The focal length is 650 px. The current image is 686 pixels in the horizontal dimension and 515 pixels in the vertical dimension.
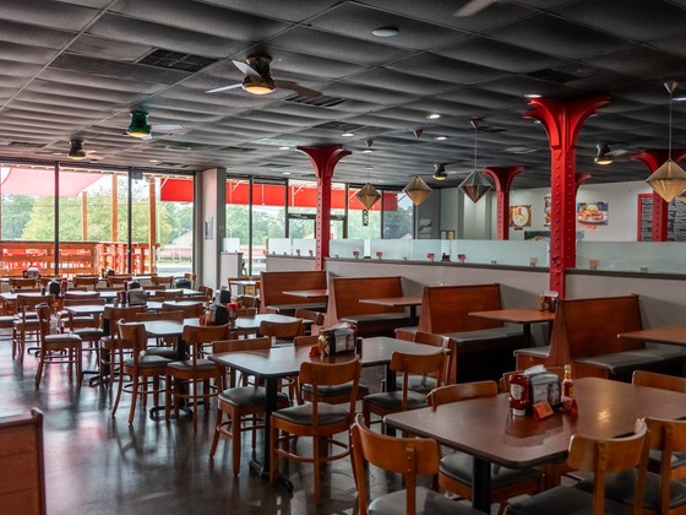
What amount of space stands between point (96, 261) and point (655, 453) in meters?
13.5

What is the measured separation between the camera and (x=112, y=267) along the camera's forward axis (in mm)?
15029

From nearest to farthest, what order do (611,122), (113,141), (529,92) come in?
(529,92) → (611,122) → (113,141)

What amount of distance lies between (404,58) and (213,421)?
3789mm

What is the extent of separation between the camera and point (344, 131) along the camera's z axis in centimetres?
1007

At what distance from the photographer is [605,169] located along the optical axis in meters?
15.2

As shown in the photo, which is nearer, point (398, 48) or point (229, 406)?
point (229, 406)

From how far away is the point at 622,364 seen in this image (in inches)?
228

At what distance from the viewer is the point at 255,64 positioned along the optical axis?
5.98m

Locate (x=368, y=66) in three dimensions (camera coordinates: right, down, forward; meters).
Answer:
(0.25, -1.91, 6.52)

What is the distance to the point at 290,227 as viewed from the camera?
17918mm

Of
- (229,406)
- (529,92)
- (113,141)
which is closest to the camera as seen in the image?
(229,406)

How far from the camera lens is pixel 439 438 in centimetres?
263

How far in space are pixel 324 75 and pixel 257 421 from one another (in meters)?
3.60

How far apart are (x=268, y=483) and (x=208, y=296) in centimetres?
505

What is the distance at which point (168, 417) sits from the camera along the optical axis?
18.7ft

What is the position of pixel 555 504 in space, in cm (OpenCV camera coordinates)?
(89, 103, 273)

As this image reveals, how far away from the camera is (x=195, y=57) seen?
6.19 m

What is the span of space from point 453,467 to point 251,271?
47.0 feet

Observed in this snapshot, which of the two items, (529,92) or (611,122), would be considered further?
(611,122)

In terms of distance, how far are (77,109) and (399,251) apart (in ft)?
17.3

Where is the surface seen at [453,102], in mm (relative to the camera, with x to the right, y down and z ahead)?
(1372, -1921, 8077)

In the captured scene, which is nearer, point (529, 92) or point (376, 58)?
point (376, 58)
